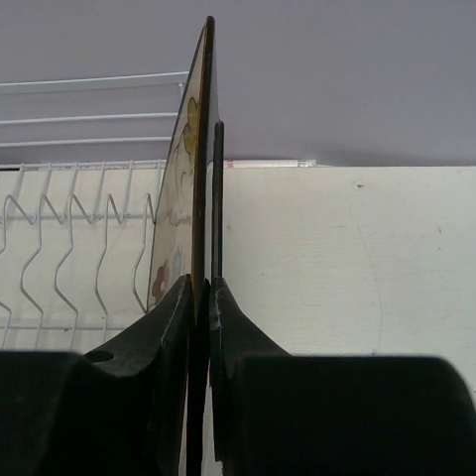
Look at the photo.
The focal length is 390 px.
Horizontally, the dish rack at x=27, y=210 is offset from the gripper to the left.
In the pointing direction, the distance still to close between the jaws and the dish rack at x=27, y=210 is 0.193 metres.
